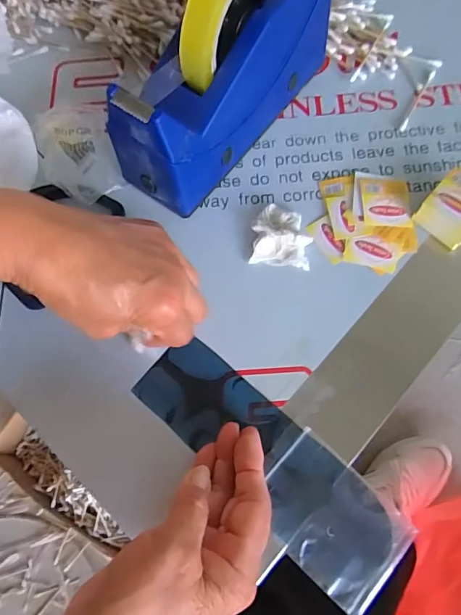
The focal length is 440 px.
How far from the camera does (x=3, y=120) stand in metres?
0.35

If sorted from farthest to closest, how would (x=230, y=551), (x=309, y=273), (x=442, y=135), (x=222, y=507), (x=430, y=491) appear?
(x=430, y=491)
(x=442, y=135)
(x=309, y=273)
(x=222, y=507)
(x=230, y=551)

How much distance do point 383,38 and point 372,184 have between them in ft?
0.49

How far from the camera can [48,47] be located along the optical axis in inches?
17.21

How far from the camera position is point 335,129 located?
386 millimetres

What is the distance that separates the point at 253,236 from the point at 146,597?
24.6 centimetres

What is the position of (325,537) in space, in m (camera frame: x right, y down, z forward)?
(0.060, 0.144, 0.276)

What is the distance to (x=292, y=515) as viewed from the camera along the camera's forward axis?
0.926 ft

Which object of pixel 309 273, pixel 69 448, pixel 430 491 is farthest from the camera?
pixel 430 491

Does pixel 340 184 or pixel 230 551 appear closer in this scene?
pixel 230 551

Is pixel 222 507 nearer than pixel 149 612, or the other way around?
pixel 149 612

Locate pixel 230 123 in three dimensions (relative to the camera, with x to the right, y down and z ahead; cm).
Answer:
(0.0, -13.8, 33.2)

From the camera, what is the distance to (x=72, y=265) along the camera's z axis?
23.2cm

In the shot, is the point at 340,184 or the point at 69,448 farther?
the point at 340,184

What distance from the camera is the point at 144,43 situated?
16.25 inches

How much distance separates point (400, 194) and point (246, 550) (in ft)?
0.94

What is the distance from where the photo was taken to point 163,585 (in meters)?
0.20

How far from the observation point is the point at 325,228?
0.35m

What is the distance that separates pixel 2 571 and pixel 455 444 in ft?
2.45

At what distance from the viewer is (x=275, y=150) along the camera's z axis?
0.38m

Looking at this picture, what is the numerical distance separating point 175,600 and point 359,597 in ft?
0.43

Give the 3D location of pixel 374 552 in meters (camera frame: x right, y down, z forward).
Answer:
(0.089, 0.152, 0.274)

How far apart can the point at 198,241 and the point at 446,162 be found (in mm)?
217
